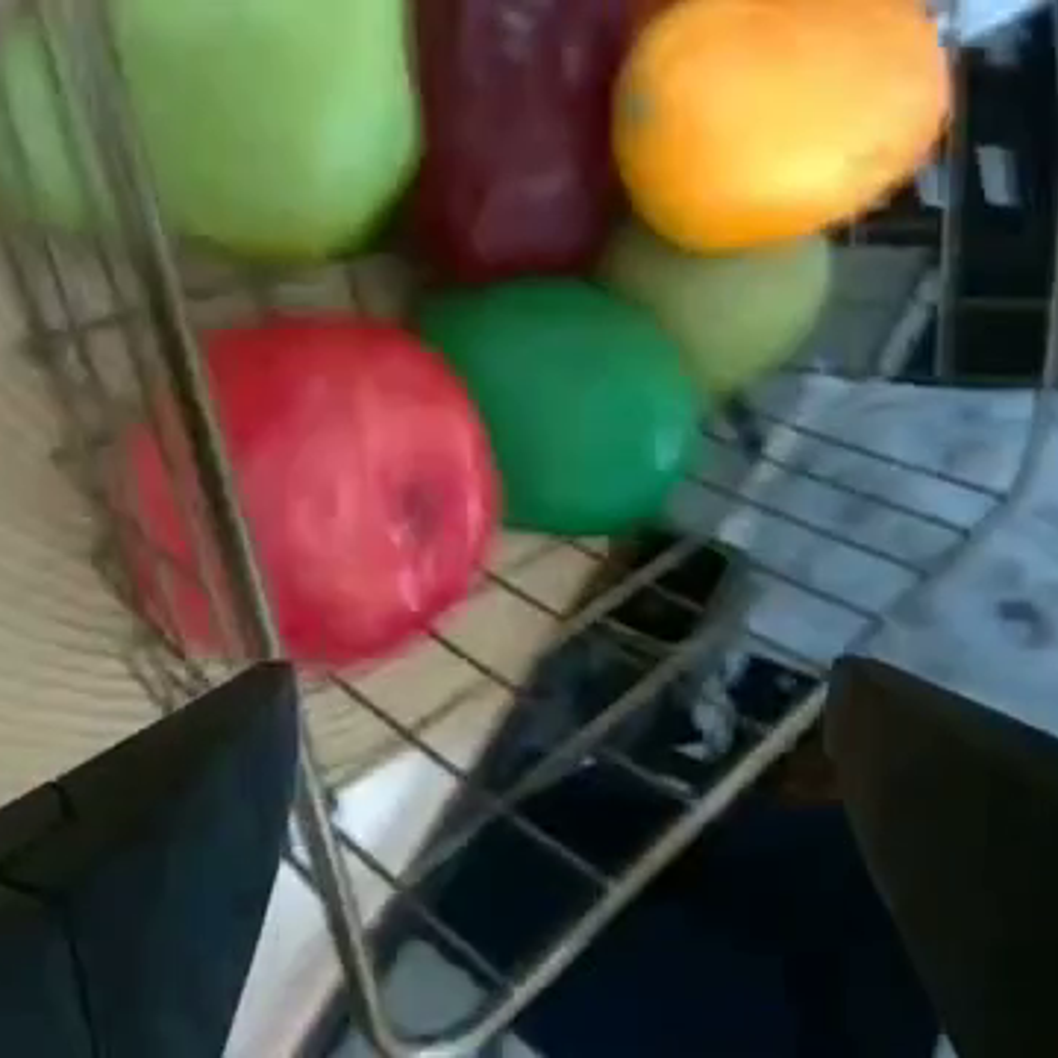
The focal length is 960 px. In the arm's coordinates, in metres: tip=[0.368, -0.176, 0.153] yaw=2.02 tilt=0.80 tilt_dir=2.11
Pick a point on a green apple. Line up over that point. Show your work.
Green apple: at (733, 304)
Where the gripper would land: (29, 494)
Error right in the picture ≈ 0.148 m
Error up in the picture ≈ 0.040 m
Picture right, in the arm's axes = (cos(yaw), sin(yaw)) = (cos(2.02), sin(2.02)) = (-0.434, 0.901)
Picture up, in the arm's axes = (-sin(yaw), cos(yaw)) = (-0.901, -0.434)
Move = error right × picture right + error up × picture up = 0.148 × (-0.434, 0.901) + 0.040 × (-0.901, -0.434) = (-0.100, 0.116) m
New position = tip + move = (0.368, -0.176) + (-0.100, 0.116) = (0.268, -0.060) m
Distance to move = √((-0.100)² + 0.116²) = 0.153 m
Lined up already (within 0.02 m)? 0.153 ≥ 0.02, so no
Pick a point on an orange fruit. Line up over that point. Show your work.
Orange fruit: at (783, 92)
Where the gripper would land: (29, 494)
Error right in the picture ≈ 0.123 m
Error up in the picture ≈ 0.084 m
Picture right, in the arm's axes = (cos(yaw), sin(yaw)) = (cos(2.02), sin(2.02)) = (-0.434, 0.901)
Picture up, in the arm's axes = (-sin(yaw), cos(yaw)) = (-0.901, -0.434)
Move = error right × picture right + error up × picture up = 0.123 × (-0.434, 0.901) + 0.084 × (-0.901, -0.434) = (-0.129, 0.074) m
New position = tip + move = (0.368, -0.176) + (-0.129, 0.074) = (0.239, -0.102) m
Distance to move = √((-0.129)² + 0.074²) = 0.149 m
Lined up already (within 0.02 m)? 0.149 ≥ 0.02, so no
